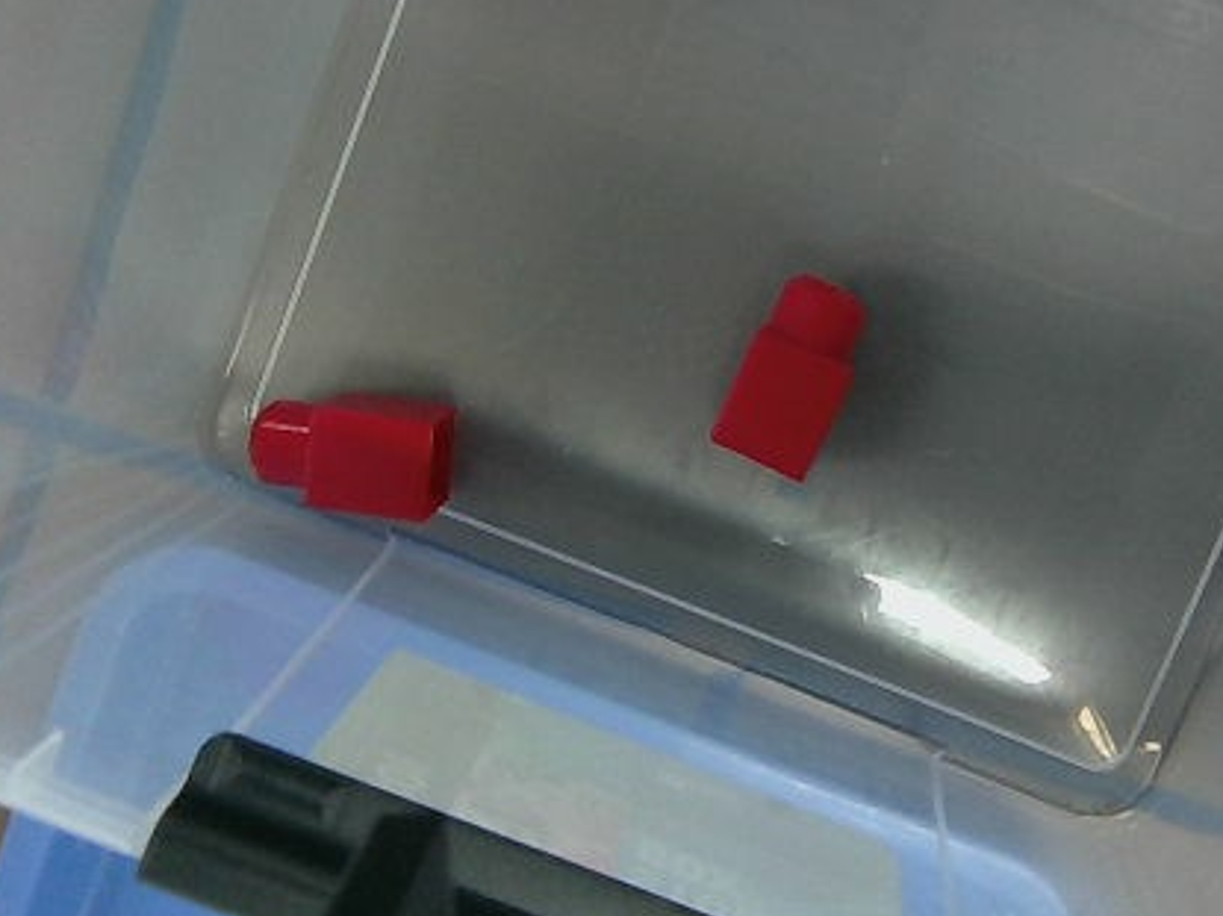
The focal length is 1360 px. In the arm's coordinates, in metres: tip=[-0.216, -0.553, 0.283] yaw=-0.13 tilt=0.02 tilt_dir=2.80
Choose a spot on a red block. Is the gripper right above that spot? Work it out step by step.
Red block: at (369, 455)
Going straight down, the gripper lands at: (825, 443)
Error right in the picture: about -0.136 m
Error up in the picture: about -0.003 m
Picture right, in the arm's axes = (cos(yaw), sin(yaw)) = (cos(-0.13), sin(-0.13)) = (0.992, -0.130)
Picture up, in the arm's axes = (-sin(yaw), cos(yaw)) = (0.130, 0.992)
Move = error right * picture right + error up * picture up = -0.136 * (0.992, -0.130) + (-0.003) * (0.130, 0.992) = (-0.135, 0.015) m
Target = tip + move = (-0.216, -0.553) + (-0.135, 0.015) = (-0.351, -0.538) m
Distance to move = sqrt((-0.135)^2 + 0.015^2) = 0.136 m
Lined up (within 0.02 m)? 0.136 >= 0.02, so no
